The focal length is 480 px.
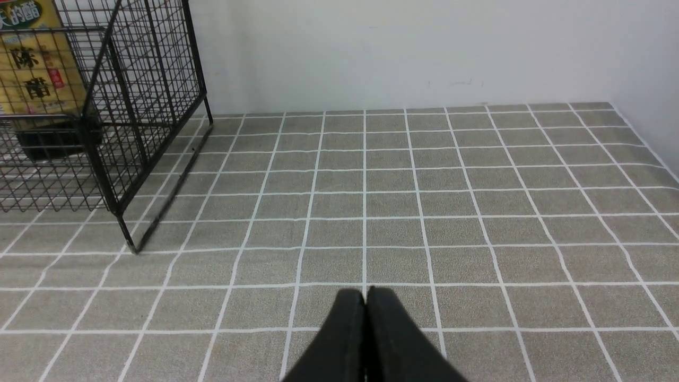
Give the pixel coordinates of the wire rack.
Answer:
(144, 79)

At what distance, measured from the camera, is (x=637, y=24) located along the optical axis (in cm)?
53.5

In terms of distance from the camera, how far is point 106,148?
51.3 cm

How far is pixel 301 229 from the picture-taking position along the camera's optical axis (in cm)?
40.9

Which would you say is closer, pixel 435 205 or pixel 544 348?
pixel 544 348

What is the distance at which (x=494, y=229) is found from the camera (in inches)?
15.80

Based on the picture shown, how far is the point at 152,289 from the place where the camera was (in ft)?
1.170

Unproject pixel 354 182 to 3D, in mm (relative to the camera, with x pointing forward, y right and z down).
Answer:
(465, 4, -17)

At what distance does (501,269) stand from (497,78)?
294 mm

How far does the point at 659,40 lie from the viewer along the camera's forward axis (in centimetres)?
54.6

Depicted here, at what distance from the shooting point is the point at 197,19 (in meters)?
0.532

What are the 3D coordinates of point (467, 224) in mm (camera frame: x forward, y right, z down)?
(406, 99, 21)

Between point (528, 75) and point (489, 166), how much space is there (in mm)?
163

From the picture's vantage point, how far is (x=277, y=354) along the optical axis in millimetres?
307

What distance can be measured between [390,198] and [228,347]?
0.198 meters

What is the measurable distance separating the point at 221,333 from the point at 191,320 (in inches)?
1.03

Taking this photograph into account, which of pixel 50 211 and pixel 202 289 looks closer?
pixel 202 289

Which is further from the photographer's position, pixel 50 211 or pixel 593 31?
pixel 593 31
